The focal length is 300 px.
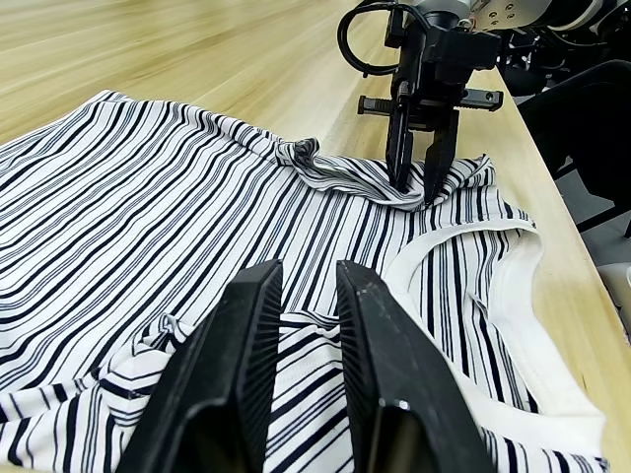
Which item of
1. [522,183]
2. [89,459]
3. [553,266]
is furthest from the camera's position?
[522,183]

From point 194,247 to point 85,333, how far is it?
73 millimetres

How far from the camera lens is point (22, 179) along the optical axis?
225 mm

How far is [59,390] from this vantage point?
0.418 ft

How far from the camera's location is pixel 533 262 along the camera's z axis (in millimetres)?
205

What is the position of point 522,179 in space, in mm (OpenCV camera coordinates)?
(204, -73, 300)

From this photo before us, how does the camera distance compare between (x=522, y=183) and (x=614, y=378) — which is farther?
(x=522, y=183)

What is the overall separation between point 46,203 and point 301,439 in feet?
0.772

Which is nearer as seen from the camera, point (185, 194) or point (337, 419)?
point (337, 419)

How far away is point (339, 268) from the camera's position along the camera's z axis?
8.9 cm

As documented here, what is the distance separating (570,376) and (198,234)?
227 mm

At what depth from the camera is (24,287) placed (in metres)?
0.163

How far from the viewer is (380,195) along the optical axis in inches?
9.62

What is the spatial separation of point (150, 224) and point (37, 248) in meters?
0.064

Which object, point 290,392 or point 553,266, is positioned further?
point 553,266

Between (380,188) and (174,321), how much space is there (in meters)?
0.179

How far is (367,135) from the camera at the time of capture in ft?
1.083

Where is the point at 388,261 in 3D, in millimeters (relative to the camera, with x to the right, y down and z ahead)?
(48, 6, 201)

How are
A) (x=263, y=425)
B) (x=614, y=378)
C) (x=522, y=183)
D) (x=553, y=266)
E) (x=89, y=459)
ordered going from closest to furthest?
(x=263, y=425) < (x=89, y=459) < (x=614, y=378) < (x=553, y=266) < (x=522, y=183)

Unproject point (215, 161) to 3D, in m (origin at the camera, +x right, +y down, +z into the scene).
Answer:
(-0.091, -0.082, 0.265)

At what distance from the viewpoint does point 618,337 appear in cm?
17.9

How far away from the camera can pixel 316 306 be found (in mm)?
169

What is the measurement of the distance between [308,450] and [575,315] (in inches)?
7.26
